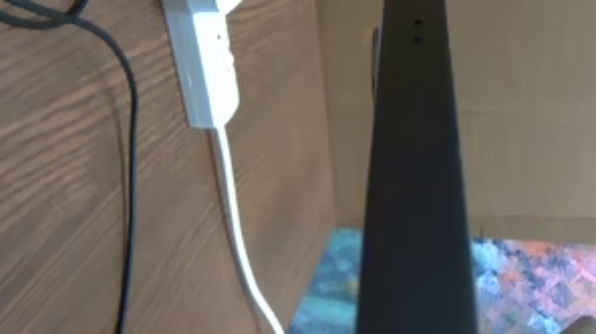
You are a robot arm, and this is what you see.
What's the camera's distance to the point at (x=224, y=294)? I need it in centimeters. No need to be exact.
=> Roughly 66cm
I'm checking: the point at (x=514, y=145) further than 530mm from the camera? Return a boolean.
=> True
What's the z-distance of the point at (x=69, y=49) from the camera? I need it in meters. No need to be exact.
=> Roughly 0.44m
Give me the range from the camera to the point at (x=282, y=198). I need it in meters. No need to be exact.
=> Roughly 0.81m
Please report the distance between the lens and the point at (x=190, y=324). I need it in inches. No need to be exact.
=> Roughly 24in
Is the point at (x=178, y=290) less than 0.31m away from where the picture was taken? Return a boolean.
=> False
